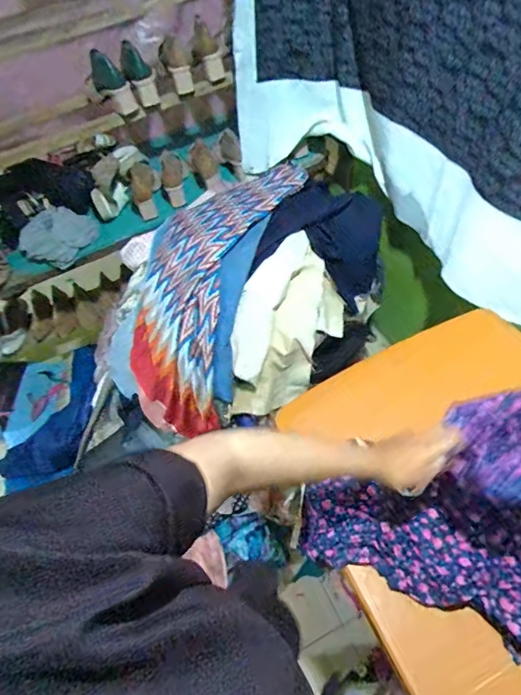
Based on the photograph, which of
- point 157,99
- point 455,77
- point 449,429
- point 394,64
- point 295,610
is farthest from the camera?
point 295,610

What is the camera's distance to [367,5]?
3.195 ft

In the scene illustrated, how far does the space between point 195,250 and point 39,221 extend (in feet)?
1.643

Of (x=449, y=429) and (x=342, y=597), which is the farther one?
(x=342, y=597)

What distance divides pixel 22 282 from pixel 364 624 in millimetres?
1317

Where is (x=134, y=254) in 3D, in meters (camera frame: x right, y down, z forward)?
(-0.326, -0.242, 1.116)

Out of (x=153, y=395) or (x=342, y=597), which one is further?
(x=342, y=597)

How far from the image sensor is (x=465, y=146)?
0.838 meters

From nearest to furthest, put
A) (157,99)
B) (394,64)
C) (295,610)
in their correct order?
1. (394,64)
2. (157,99)
3. (295,610)

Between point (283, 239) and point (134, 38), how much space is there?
721 millimetres

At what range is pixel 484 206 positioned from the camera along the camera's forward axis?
37.07 inches

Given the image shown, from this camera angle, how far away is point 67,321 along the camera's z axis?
4.639 feet

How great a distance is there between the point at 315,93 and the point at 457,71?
481 millimetres

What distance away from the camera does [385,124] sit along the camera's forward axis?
1.108m

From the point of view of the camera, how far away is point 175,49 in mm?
1110

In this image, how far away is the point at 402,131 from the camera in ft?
3.583

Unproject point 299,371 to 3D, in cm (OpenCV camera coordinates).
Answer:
(9.0, 5.5, 98.6)

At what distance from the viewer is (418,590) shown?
1.892 ft

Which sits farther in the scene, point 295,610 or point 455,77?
point 295,610

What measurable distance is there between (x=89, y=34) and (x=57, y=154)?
11.78 inches

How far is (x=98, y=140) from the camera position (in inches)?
47.77

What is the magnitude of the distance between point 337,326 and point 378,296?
0.367 meters

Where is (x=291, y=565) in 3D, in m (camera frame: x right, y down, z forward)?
(0.089, 0.628, 1.240)
